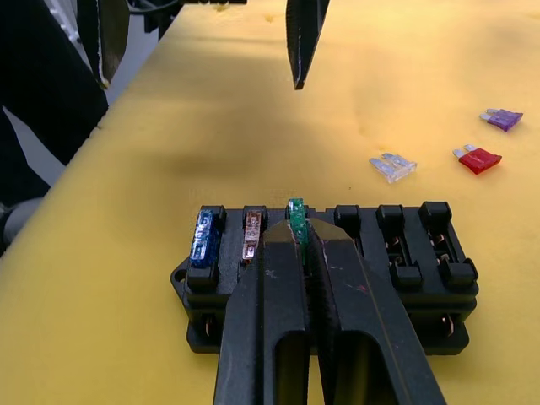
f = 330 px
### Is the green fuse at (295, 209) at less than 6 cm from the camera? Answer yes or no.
No

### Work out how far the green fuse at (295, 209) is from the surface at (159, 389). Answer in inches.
2.9 in

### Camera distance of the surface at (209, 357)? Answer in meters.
0.114 m

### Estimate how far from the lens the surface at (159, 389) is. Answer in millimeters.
107 mm

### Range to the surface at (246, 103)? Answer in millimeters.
217 mm

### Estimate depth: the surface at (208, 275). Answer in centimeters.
10.2 cm

